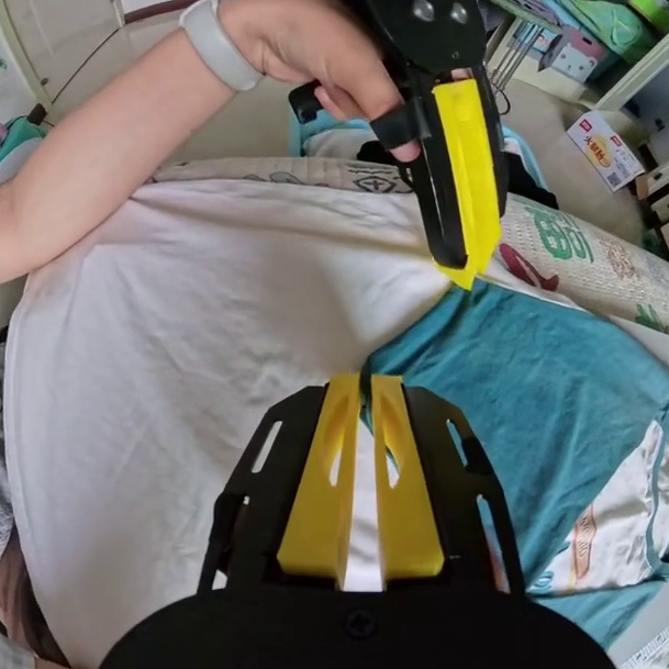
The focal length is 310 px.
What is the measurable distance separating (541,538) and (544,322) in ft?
0.72

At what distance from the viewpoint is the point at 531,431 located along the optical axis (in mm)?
241

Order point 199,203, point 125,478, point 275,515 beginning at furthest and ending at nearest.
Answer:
point 199,203, point 125,478, point 275,515

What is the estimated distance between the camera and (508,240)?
32.8cm

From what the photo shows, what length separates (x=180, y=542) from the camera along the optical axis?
18.5 centimetres

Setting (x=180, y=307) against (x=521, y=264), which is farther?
(x=521, y=264)

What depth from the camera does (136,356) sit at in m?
0.22

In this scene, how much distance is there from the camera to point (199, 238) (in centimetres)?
25.0

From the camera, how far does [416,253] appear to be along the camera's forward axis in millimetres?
272

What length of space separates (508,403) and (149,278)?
0.33 m

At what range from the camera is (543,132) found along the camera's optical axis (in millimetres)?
1360

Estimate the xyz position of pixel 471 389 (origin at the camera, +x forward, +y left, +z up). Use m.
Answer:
(0.243, -0.117, -0.044)

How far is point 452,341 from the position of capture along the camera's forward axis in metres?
0.25

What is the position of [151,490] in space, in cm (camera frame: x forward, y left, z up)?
(19.3, 14.3, -11.2)

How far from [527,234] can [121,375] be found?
1.497ft

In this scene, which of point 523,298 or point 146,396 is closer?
point 146,396

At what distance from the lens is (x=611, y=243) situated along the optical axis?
39.6 centimetres

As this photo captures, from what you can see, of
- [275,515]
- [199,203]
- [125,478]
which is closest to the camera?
[275,515]

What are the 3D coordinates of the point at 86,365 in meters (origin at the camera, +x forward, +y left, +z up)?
(0.209, 0.205, -0.017)

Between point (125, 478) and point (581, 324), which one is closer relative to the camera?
point (125, 478)

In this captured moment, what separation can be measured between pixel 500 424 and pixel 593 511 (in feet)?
0.59

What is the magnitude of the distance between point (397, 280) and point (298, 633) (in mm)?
249

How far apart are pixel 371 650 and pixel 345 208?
0.30 m
